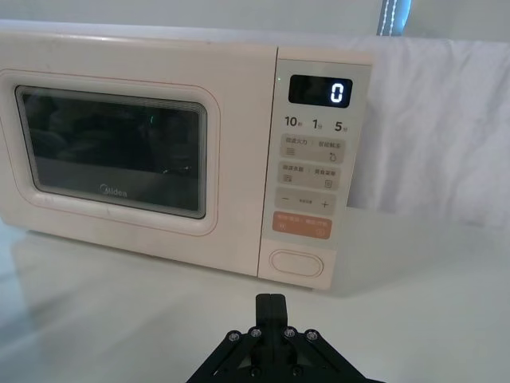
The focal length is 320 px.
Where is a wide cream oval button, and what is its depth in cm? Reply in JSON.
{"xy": [300, 263], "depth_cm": 33.5}
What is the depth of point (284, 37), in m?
0.607
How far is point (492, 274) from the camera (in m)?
0.419
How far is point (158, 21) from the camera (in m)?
0.819
